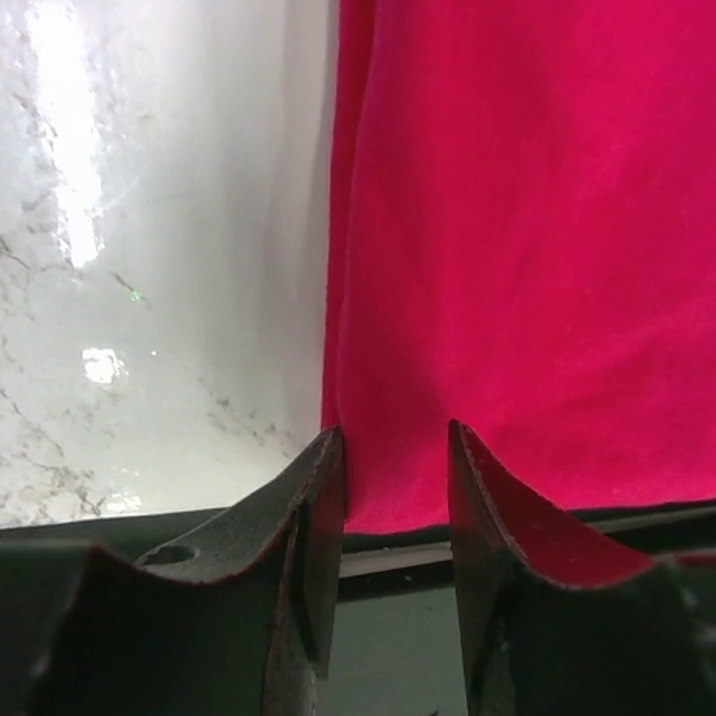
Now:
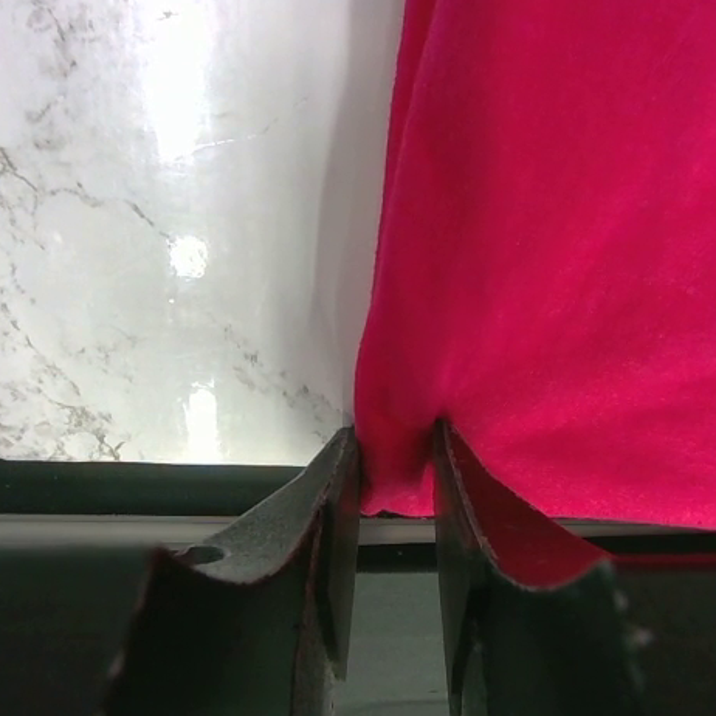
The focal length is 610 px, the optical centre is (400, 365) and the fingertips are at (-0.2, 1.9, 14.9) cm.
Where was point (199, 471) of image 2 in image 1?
[176, 519]
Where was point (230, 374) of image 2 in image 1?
[204, 420]
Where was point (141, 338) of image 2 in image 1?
[122, 395]
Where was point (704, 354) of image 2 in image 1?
[606, 344]
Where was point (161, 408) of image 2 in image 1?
[141, 460]
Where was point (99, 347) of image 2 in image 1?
[83, 407]
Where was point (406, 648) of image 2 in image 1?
[396, 674]
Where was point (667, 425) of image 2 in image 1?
[587, 412]
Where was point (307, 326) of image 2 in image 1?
[270, 369]
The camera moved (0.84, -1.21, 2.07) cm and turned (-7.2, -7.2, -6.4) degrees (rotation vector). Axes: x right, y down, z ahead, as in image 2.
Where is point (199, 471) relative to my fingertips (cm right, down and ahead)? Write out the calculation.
Match in image 1: (176, 519)
Lens distortion: small
Corrected for the turn = (176, 519) rotated by (7.2, 7.2, 6.4) degrees = (253, 415)
Parallax in y = 415 - 471 = -56 px
Pixels from centre = 415 - 365 = 50 px
Depth = (focal length * move down - pixels from centre * move ahead) / parallax = (610 * (-1.21) - 50 * 2.07) / (-56) = (-738.1 - 103.5) / (-56) = -841.6 / (-56) = 15.0 cm
Right of the camera = (x - centre x) * depth / focal length = (199 - 400) * 15.0 / 610 = -4.9 cm
Down from the camera = (y - centre y) * depth / focal length = (471 - 365) * 15.0 / 610 = 2.6 cm
From the fingertips = (right, down, depth) - fingertips = (-4.9, 2.6, 15.0) - (-0.2, 1.9, 14.9) = (-4.7, 0.7, 0.1) cm
Between the fingers? maybe
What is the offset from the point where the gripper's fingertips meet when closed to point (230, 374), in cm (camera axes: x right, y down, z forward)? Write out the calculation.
Match in image 1: (204, 420)
Lens distortion: small
Corrected for the turn = (204, 420) rotated by (7.2, 7.2, 6.4) degrees = (285, 325)
Parallax in x = 285 - 230 = 55 px
Pixels from centre = 285 - 400 = -115 px
Depth = (focal length * move right - pixels from centre * move ahead) / parallax = (610 * 0.84 - (-115) * 2.07) / 55 = (512.4 - (-238.05)) / 55 = 750.45 / 55 = 13.6 cm
Right of the camera = (x - centre x) * depth / focal length = (230 - 400) * 13.6 / 610 = -3.8 cm
Down from the camera = (y - centre y) * depth / focal length = (374 - 365) * 13.6 / 610 = 0.2 cm
From the fingertips = (right, down, depth) - fingertips = (-3.8, 0.2, 13.6) - (-0.2, 1.9, 14.9) = (-3.6, -1.7, -1.3) cm
Between the fingers? no
